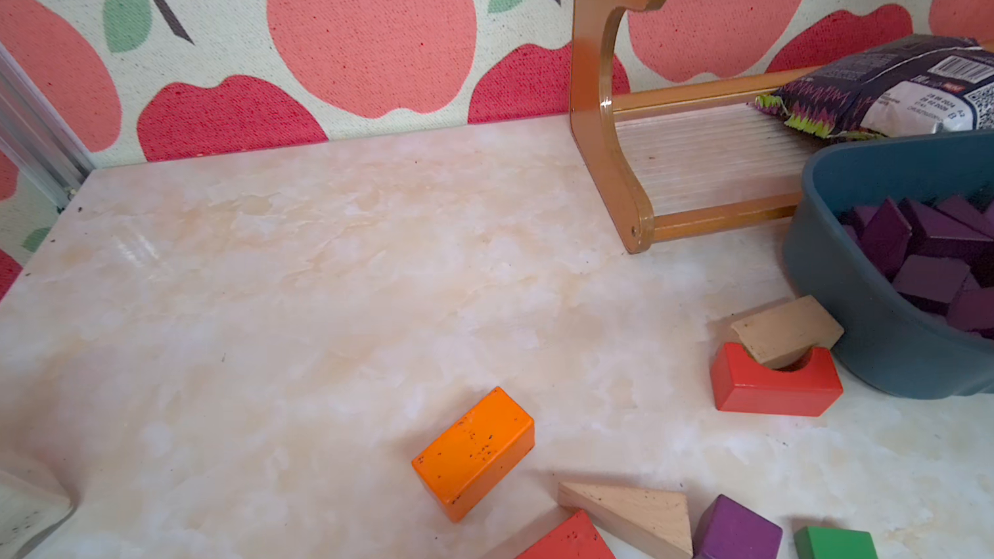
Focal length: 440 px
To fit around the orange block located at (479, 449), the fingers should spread 3.6 centimetres.
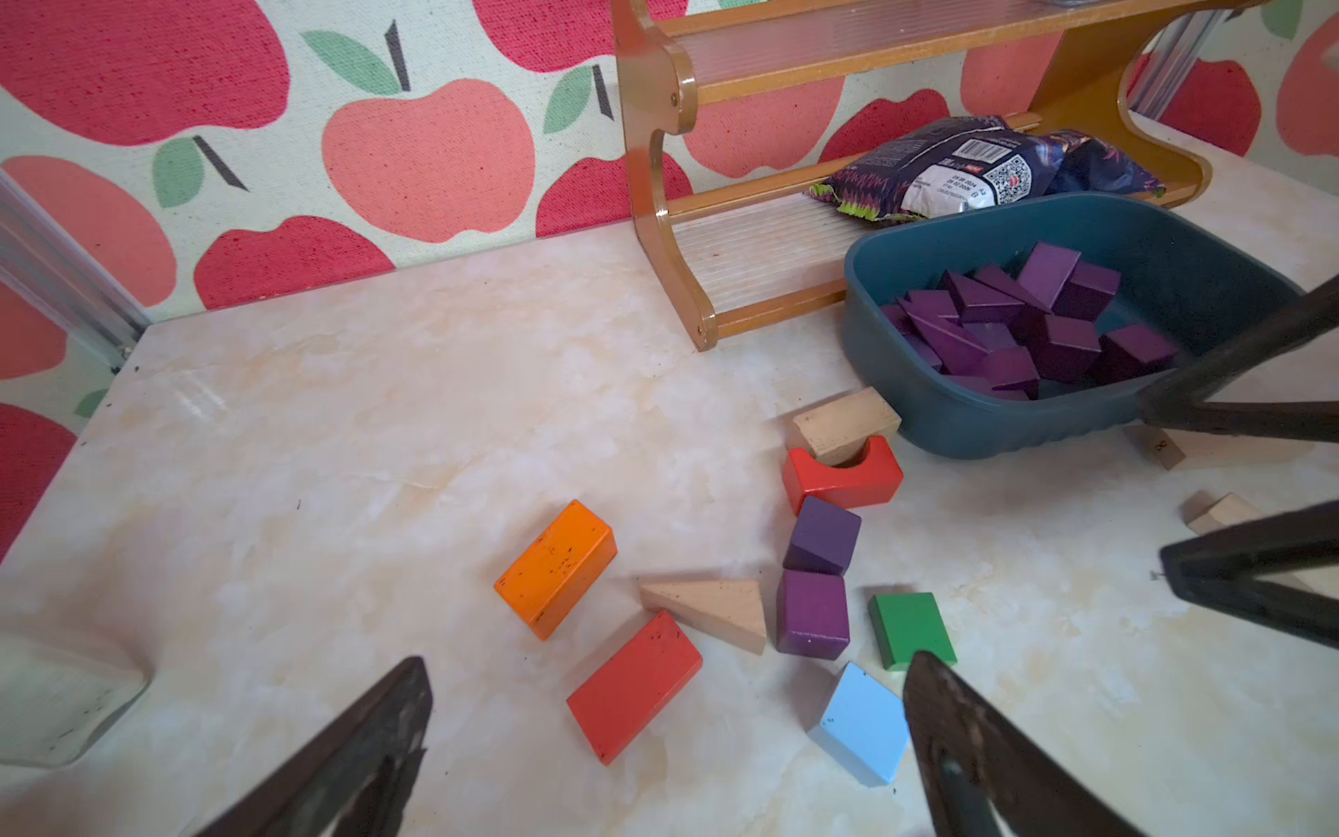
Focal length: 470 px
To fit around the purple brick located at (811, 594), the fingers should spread 3.2 centimetres.
